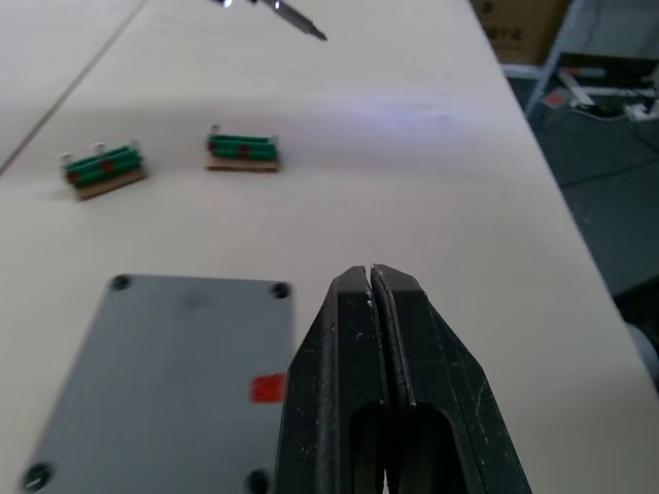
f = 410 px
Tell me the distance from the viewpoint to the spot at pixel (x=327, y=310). around 7.6 centimetres
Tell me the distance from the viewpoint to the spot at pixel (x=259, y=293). around 15.7 centimetres
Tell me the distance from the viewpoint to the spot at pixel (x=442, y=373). around 6.2 centimetres
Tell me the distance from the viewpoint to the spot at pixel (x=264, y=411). around 12.8 centimetres
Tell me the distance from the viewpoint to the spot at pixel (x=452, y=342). around 6.8 centimetres
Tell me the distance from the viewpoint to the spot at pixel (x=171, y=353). around 14.0 centimetres
